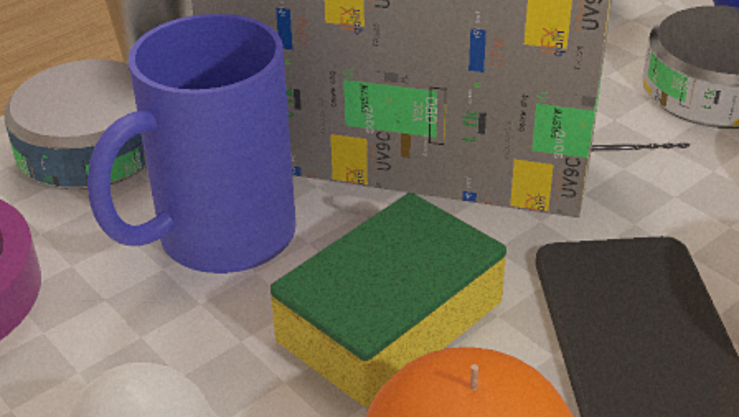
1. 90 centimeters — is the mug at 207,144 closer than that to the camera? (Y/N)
Y
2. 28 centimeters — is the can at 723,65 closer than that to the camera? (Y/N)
N
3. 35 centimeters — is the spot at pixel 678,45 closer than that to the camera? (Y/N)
N
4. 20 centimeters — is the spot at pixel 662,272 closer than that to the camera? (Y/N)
N
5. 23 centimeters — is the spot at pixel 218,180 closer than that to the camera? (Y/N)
N
